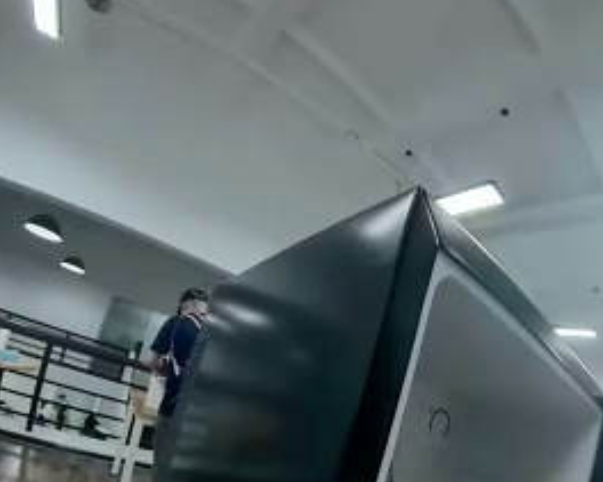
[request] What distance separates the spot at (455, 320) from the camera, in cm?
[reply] 20.9 cm
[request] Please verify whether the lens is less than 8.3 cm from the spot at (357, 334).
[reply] no
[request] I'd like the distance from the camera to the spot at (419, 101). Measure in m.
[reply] 3.004 m
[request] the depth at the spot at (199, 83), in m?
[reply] 3.677 m
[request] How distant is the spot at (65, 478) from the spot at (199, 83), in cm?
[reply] 371.2 cm
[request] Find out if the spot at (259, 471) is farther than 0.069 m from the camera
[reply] yes
